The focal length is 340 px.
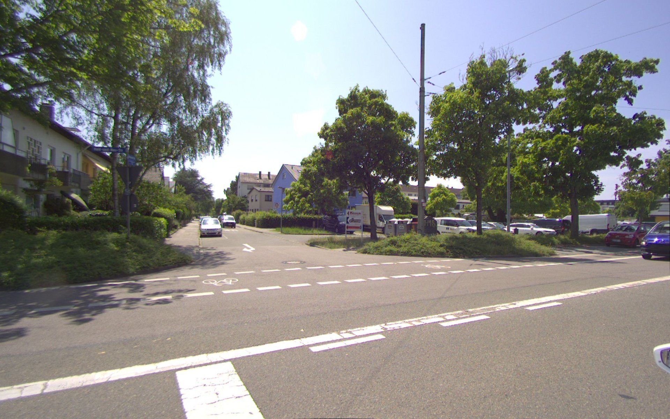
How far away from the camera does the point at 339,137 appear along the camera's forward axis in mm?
21492

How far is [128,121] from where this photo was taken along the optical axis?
51.2 feet

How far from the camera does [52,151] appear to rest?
22.8m

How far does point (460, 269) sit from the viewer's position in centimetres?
978

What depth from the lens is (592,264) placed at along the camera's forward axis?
11.4 metres

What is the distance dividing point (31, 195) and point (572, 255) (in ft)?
89.0

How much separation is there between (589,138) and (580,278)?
15799 mm

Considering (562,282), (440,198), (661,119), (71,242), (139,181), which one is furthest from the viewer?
(440,198)

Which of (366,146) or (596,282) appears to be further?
(366,146)

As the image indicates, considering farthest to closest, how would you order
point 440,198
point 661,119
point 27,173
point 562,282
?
point 440,198, point 661,119, point 27,173, point 562,282

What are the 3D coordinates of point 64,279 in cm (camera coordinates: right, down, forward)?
(-619, 147, 778)

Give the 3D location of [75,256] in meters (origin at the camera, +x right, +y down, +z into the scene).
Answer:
(-6.47, 1.05, 8.50)

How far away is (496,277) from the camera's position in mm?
8512

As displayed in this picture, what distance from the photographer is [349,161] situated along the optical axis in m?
22.7

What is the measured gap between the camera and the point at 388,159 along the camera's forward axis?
83.2 feet

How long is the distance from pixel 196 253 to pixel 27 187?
11.7m

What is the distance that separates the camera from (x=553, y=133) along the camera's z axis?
1975 cm

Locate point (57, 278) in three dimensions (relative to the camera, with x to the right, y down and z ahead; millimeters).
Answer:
(-6282, 1432, 7692)

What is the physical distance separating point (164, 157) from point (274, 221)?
2736 cm

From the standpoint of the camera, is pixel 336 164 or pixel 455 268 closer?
pixel 455 268

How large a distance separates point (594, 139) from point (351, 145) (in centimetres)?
1446

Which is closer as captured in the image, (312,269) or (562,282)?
(562,282)

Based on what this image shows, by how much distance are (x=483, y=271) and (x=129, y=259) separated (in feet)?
31.9
